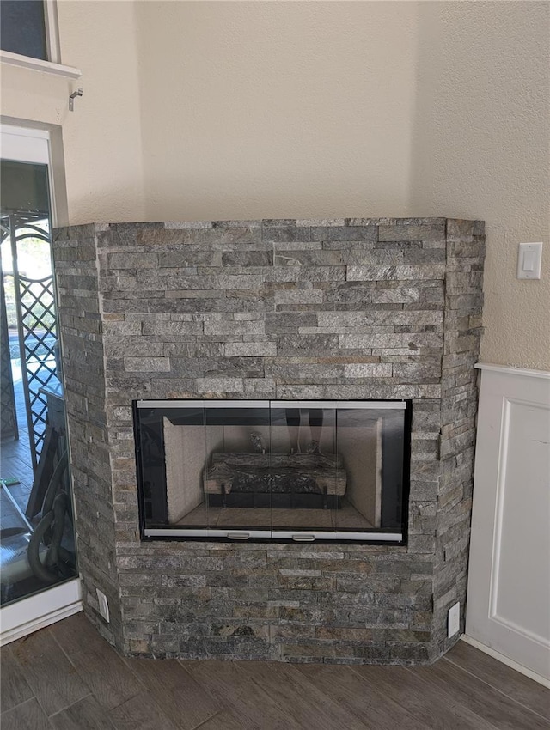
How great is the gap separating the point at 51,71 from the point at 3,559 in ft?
6.19

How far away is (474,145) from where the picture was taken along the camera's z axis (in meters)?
1.91

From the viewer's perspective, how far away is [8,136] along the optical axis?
202 centimetres

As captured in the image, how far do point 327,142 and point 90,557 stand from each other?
192cm

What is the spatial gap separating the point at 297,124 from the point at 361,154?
29 cm

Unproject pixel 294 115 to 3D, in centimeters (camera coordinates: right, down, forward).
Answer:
(8, -100, 219)

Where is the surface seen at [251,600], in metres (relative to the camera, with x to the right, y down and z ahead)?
(-0.09, 0.86, 2.00)

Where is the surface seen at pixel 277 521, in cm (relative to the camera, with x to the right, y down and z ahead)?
(1, 57, 200)

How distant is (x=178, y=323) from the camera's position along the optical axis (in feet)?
6.00

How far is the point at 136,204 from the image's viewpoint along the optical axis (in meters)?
2.34

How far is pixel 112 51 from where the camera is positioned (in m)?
2.21

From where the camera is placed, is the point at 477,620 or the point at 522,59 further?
the point at 477,620

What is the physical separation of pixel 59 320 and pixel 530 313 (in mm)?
1734

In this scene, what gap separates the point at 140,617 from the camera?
2.04 metres

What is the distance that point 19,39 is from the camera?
1976 millimetres

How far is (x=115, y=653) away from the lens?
6.86ft

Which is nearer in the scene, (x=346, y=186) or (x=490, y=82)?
(x=490, y=82)

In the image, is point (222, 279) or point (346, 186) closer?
point (222, 279)

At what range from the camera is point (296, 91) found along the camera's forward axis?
2.17 meters

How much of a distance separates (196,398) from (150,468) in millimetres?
327

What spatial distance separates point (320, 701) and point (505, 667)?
0.70 meters
